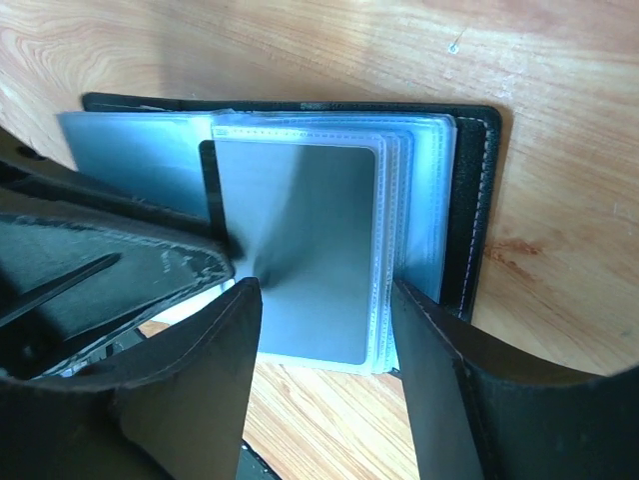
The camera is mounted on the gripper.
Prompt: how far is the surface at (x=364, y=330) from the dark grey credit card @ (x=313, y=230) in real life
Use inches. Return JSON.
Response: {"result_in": 1.6}

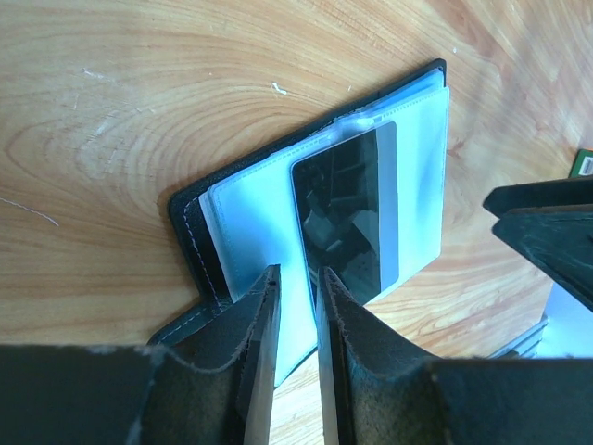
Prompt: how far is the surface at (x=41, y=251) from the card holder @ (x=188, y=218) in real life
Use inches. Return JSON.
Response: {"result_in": 1.5}

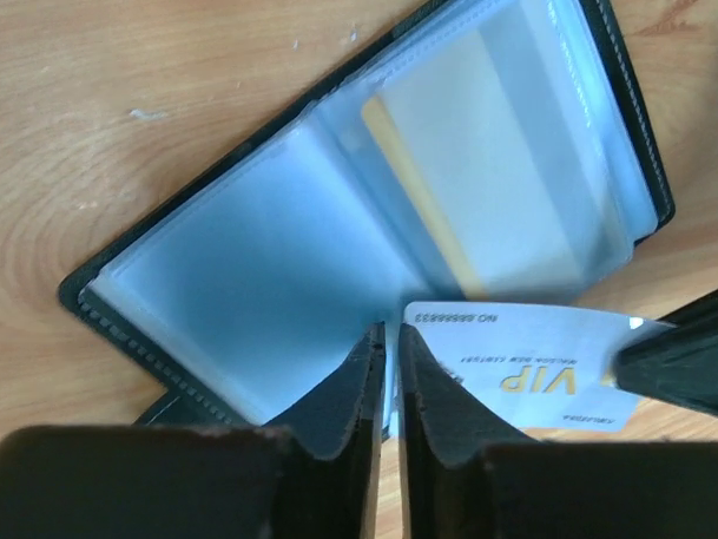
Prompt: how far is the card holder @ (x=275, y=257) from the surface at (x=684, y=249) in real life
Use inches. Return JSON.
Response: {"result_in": 6.0}

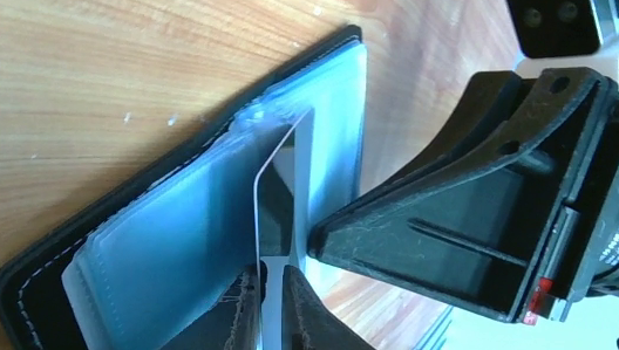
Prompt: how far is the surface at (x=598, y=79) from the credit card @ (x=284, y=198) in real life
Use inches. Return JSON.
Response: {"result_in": 5.0}

